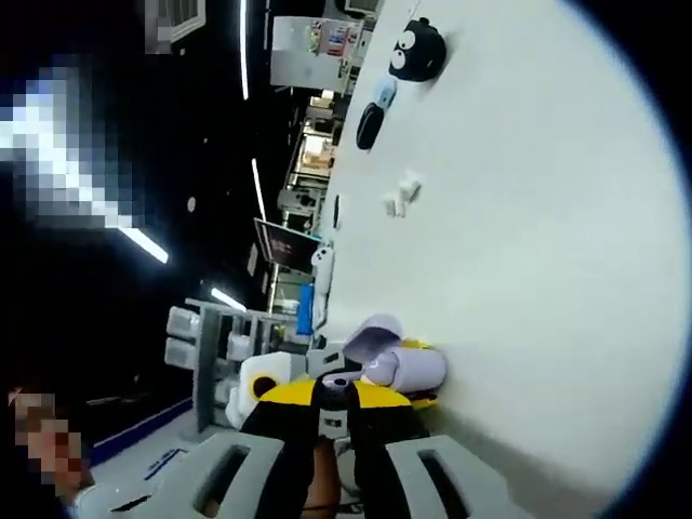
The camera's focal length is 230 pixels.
Operator: How far apart are pixel x=213, y=341 and pixel x=317, y=306 in real space, point to point? A rough figure will do. Tell me briefly.
Robot: Best guess: 2002 mm.
Operator: am i right that pixel x=213, y=341 is further from camera than pixel x=361, y=95
Robot: yep
Operator: What is the distance between the camera and pixel x=468, y=338? A rough figure will do. Tell me briefly.
Robot: 96 mm, roughly.
Operator: Find the distance between pixel x=423, y=283 and the camera. A rough figure will do. Tell me briefly.
Robot: Maybe 150 mm.
